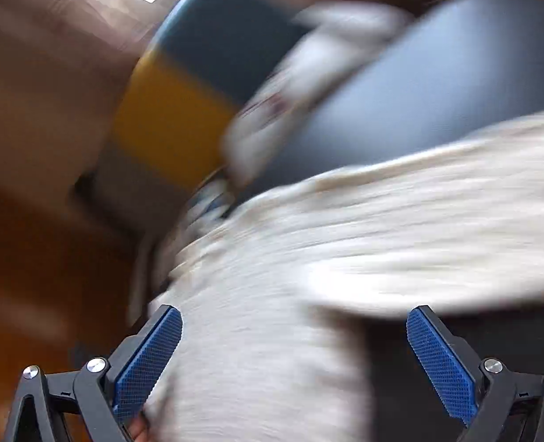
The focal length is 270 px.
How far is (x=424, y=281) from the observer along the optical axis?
0.481 feet

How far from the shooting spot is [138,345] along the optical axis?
8.1cm

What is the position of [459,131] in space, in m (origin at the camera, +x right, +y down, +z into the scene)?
(0.147, -0.072, 0.172)

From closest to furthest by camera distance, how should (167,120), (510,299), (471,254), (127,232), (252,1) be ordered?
(510,299)
(471,254)
(252,1)
(167,120)
(127,232)

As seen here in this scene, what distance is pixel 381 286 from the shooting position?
0.559ft

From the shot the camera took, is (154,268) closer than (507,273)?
No

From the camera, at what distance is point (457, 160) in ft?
0.532

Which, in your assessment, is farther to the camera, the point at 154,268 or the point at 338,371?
the point at 154,268

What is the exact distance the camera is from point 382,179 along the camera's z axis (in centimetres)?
21.6

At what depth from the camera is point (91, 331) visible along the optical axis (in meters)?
1.110

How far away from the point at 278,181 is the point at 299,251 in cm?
12.9

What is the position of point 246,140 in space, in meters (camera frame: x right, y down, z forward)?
(-0.071, -0.220, 0.732)

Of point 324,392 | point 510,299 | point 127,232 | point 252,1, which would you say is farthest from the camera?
point 127,232

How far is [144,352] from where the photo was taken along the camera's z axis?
0.079m

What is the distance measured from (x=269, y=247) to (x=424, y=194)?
6.67 inches

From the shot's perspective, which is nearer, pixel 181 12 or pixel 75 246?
pixel 181 12

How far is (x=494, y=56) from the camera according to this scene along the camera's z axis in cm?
15.4

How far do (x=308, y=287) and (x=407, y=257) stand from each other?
0.303ft

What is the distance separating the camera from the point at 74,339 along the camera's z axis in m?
1.007

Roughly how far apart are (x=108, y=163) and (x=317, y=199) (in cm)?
110.7

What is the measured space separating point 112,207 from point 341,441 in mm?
1358

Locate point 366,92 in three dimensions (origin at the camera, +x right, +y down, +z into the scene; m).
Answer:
(0.109, -0.153, 0.284)

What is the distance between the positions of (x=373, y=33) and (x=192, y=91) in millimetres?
653
